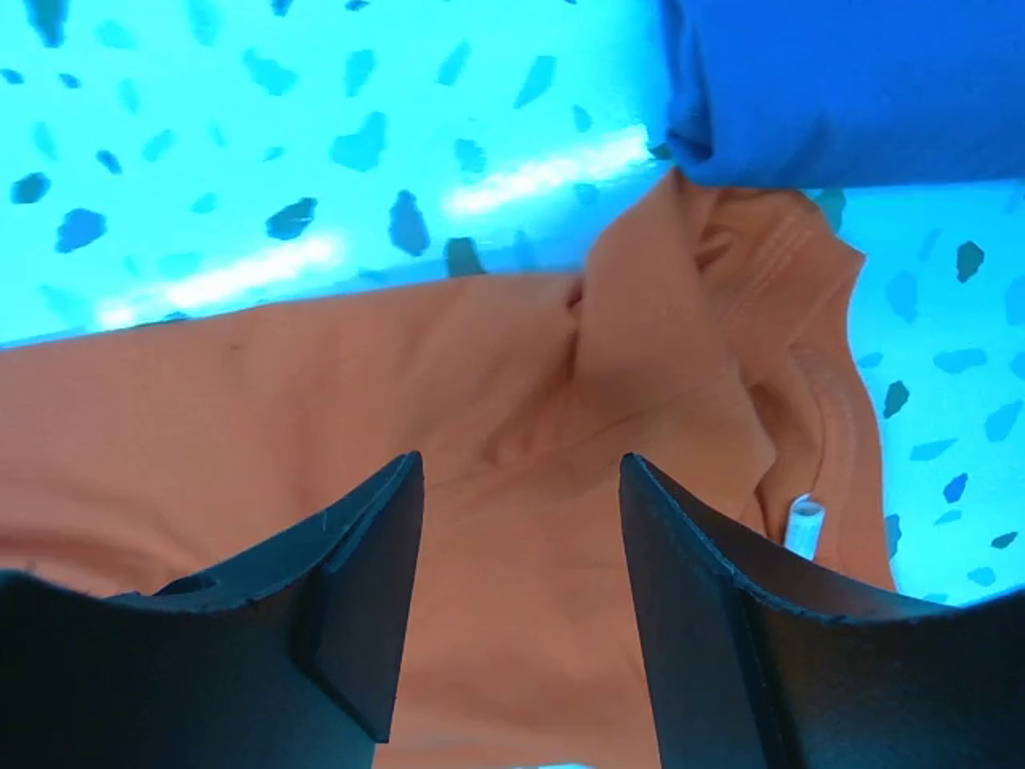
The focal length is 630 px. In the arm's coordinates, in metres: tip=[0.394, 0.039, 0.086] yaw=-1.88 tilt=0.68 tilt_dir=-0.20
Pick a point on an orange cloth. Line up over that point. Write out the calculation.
Orange cloth: pixel (162, 447)
Where the gripper would land: (536, 412)
Offset right in the picture ≈ -0.140 m
Offset up in the picture ≈ -0.018 m
Picture right, in the arm's axes = (cos(yaw), sin(yaw)) = (cos(-1.88), sin(-1.88)) = (-0.304, -0.953)
Picture up, in the arm's axes = (-sin(yaw), cos(yaw)) = (0.953, -0.304)
Move = offset right × picture right + offset up × picture up = -0.140 × (-0.304, -0.953) + (-0.018) × (0.953, -0.304) = (0.025, 0.139) m
Target = tip + move = (0.394, 0.039) + (0.025, 0.139) = (0.419, 0.178) m
Length of the move = √(0.025² + 0.139²) = 0.141 m
Already lined up (within 0.02 m)? 0.141 ≥ 0.02, so no
